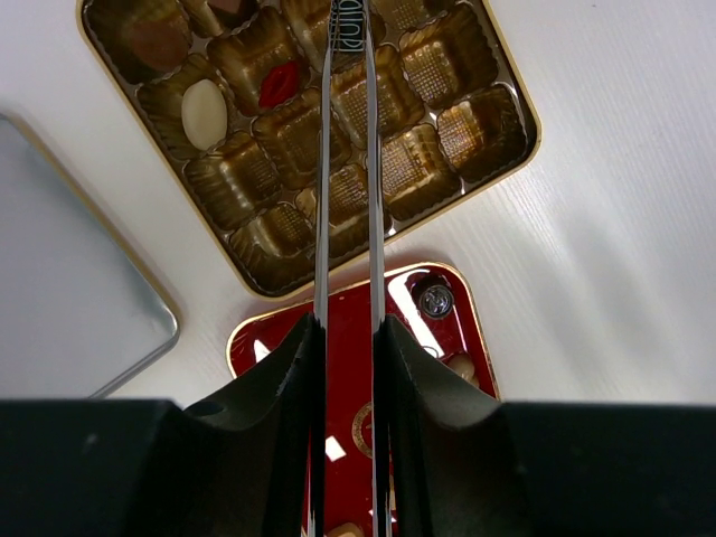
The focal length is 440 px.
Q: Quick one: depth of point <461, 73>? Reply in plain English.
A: Close to 25.6 centimetres.
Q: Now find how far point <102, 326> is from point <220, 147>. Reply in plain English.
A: It comes to 15.1 centimetres.
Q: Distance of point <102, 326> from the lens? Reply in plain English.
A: The depth is 30.0 centimetres.
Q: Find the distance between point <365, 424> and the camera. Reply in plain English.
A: 32.4 centimetres or so.
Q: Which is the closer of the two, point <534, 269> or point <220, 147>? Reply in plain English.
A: Point <220, 147> is nearer the lens.
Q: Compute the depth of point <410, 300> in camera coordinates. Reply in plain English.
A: Approximately 30.0 centimetres.
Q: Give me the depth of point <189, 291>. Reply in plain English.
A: Its depth is about 29.8 centimetres.
